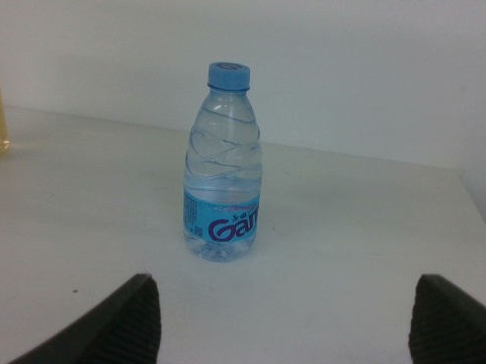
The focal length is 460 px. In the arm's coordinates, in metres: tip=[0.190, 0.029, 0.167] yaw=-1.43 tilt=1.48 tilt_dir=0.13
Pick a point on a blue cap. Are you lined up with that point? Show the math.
Blue cap: at (228, 74)
Spot straight below the gripper: below the picture
Gap right in the picture ≈ -0.036 m
Gap up in the picture ≈ 0.255 m
Picture right, in the arm's axes = (cos(yaw), sin(yaw)) = (cos(-1.43), sin(-1.43)) = (0.140, -0.990)
Picture up, in the arm's axes = (-sin(yaw), cos(yaw)) = (0.990, 0.140)
Move = gap right × picture right + gap up × picture up = -0.036 × (0.140, -0.990) + 0.255 × (0.990, 0.140) = (0.247, 0.071) m
Goal = tip + move = (0.190, 0.029) + (0.247, 0.071) = (0.437, 0.100) m
Distance to move = √(0.247² + 0.071²) = 0.257 m
Lined up (within 0.02 m)? 0.257 ≥ 0.02, so no
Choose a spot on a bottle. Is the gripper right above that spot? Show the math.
Bottle: at (223, 153)
Spot straight below the gripper: below the picture
Gap right in the picture ≈ -0.034 m
Gap up in the picture ≈ 0.243 m
Picture right, in the arm's axes = (cos(yaw), sin(yaw)) = (cos(-1.43), sin(-1.43)) = (0.140, -0.990)
Picture up, in the arm's axes = (-sin(yaw), cos(yaw)) = (0.990, 0.140)
Move = gap right × picture right + gap up × picture up = -0.034 × (0.140, -0.990) + 0.243 × (0.990, 0.140) = (0.236, 0.068) m
Goal = tip + move = (0.190, 0.029) + (0.236, 0.068) = (0.426, 0.097) m
Distance to move = √(0.236² + 0.068²) = 0.246 m
Lined up (within 0.02 m)? 0.246 ≥ 0.02, so no
